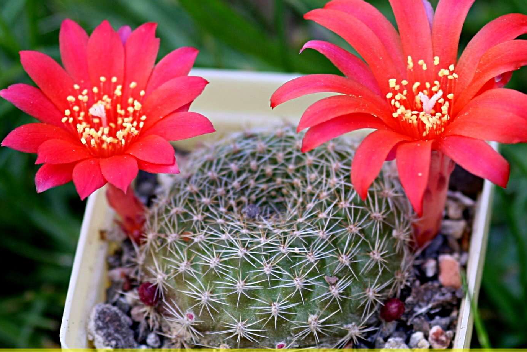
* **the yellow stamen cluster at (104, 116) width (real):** 11 millimetres
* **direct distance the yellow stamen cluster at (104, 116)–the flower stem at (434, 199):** 48 millimetres
